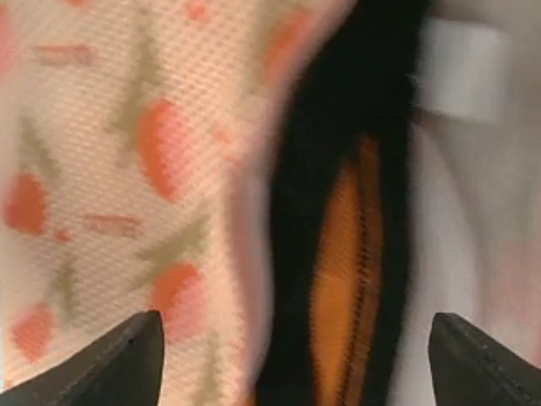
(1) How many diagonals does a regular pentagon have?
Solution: A regular pentagon has five diagonals.
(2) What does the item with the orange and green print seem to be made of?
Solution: It seems to be made of a woven or textured fabric.
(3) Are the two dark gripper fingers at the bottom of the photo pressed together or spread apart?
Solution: They are spread apart.
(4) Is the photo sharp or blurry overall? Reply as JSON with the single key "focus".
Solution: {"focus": "blurry"}
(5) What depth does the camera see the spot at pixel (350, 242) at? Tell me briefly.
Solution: Approximately 185 mm.
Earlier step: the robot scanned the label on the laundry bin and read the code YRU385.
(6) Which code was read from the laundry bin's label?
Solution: YRU385
